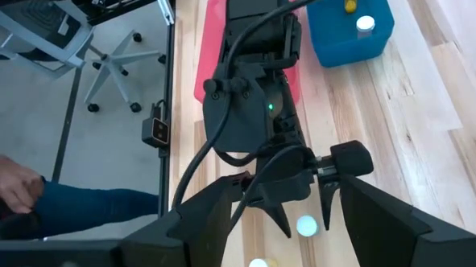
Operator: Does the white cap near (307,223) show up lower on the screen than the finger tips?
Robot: yes
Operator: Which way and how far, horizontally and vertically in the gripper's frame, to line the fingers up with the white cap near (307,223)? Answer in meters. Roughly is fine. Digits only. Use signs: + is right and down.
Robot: (0.05, 0.16)
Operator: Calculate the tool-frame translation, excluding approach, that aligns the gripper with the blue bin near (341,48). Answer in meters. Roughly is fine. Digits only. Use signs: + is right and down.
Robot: (0.13, -0.05)
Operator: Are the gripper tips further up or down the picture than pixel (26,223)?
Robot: up
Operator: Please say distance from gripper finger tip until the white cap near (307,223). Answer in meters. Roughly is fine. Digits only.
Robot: 0.25
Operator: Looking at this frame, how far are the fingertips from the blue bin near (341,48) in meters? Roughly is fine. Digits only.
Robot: 0.39
